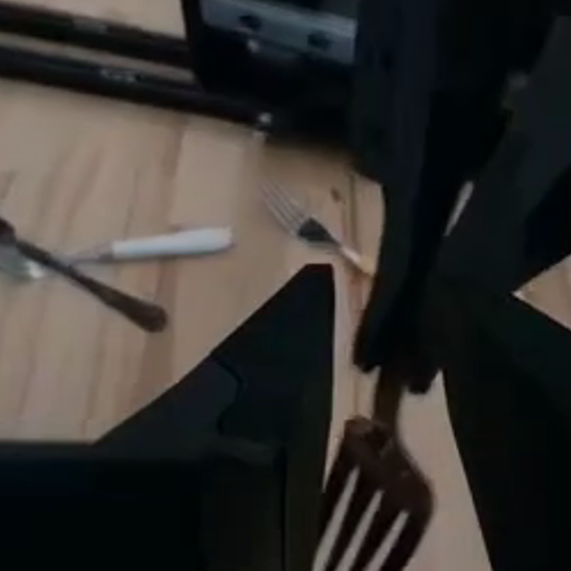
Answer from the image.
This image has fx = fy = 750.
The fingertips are 34.7 cm off the tabletop.
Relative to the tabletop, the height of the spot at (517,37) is 34.5 cm.
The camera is 43.6 cm above the tabletop.
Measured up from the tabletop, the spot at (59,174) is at 0.0 cm.
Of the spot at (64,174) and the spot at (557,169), the spot at (64,174) is lower.
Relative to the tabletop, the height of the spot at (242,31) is 30.9 cm.
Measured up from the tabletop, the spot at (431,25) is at 34.7 cm.
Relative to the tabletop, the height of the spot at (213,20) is 30.9 cm.
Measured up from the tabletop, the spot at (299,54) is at 30.7 cm.
